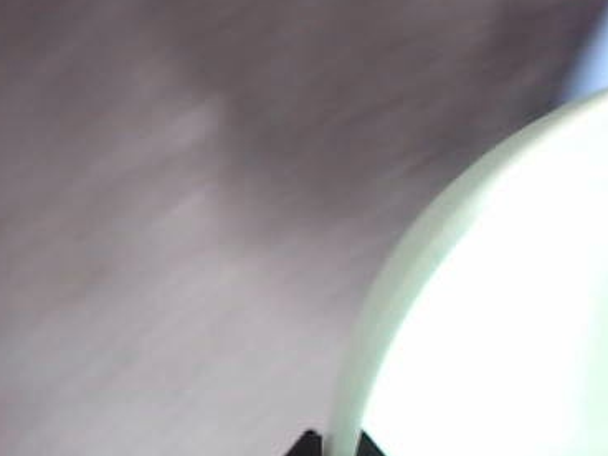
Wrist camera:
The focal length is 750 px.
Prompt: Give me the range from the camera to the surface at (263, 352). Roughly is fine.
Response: approximately 25 centimeters

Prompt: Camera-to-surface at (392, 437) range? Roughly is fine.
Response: approximately 13 centimeters

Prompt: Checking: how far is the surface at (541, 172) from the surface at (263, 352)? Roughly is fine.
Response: approximately 14 centimeters

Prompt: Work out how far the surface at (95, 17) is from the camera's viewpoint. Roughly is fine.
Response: approximately 23 centimeters

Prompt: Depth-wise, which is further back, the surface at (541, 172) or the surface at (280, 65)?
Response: the surface at (280, 65)

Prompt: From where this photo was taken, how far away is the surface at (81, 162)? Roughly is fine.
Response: approximately 23 centimeters

